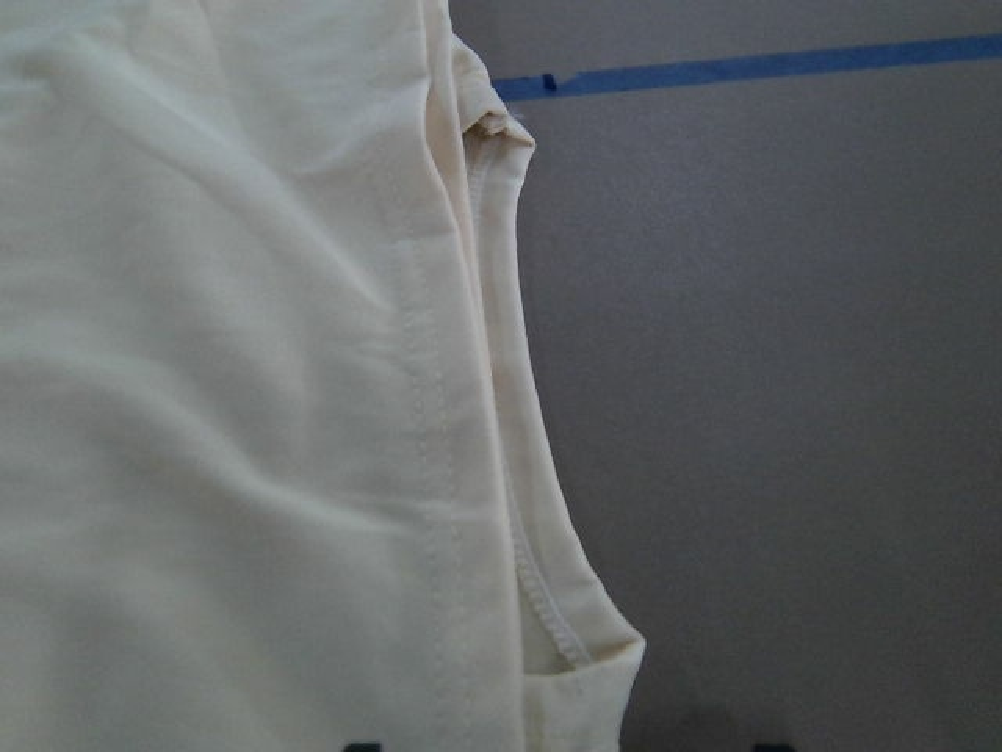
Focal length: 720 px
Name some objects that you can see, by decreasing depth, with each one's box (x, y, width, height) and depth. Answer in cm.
- blue tape strip: [492, 34, 510, 68]; 24.1 cm
- cream cloth garment: [0, 0, 643, 752]; 17.9 cm

